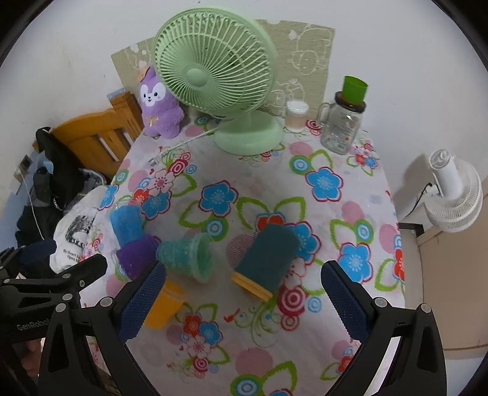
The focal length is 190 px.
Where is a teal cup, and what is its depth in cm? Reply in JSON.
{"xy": [265, 258], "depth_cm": 25.1}
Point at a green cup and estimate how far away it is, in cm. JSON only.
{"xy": [186, 257], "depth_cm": 24.6}
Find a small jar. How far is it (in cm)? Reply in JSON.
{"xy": [296, 116], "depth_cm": 40.3}
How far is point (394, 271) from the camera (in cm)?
25.9
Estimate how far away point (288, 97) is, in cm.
43.4
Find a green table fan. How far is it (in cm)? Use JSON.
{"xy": [219, 79], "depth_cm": 22.1}
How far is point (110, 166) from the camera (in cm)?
73.9
